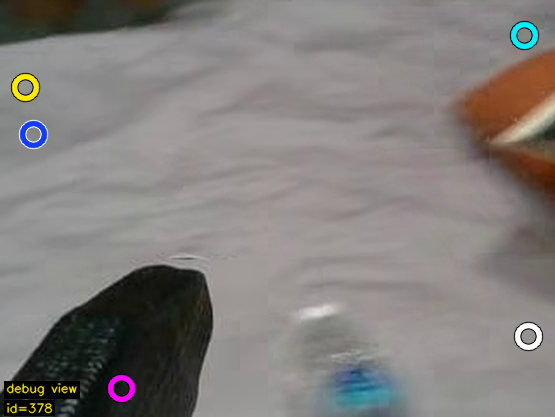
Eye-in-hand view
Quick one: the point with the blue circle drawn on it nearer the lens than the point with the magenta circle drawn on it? No.
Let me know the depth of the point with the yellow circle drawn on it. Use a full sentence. The point with the yellow circle drawn on it lies at roughly 0.95 m from the camera.
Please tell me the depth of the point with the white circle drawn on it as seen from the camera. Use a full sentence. The range from the camera to the point with the white circle drawn on it is 0.48 m.
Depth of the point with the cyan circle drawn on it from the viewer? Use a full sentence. As far as I can tell, the point with the cyan circle drawn on it is 0.87 m from the camera.
